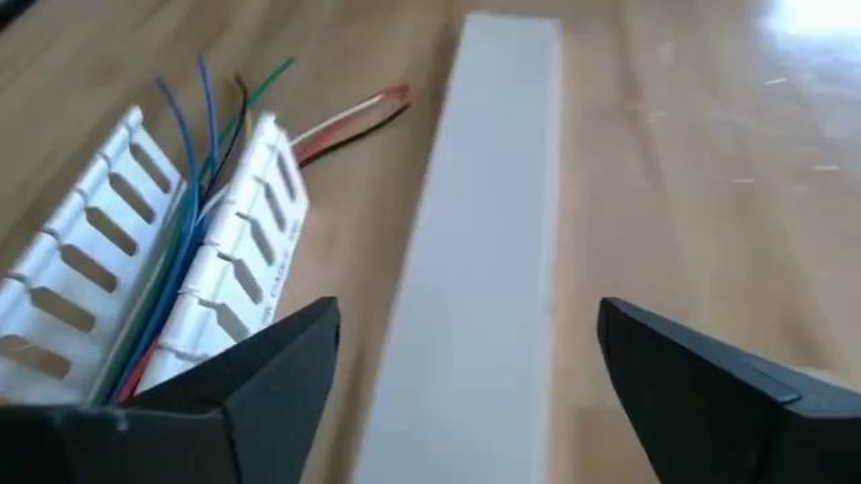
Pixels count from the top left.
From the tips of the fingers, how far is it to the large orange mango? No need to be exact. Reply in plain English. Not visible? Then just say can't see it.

can't see it

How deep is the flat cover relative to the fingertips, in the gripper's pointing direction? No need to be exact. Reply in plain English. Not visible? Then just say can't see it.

7 centimeters ahead.

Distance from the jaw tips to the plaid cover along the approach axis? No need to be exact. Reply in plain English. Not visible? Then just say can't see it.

can't see it

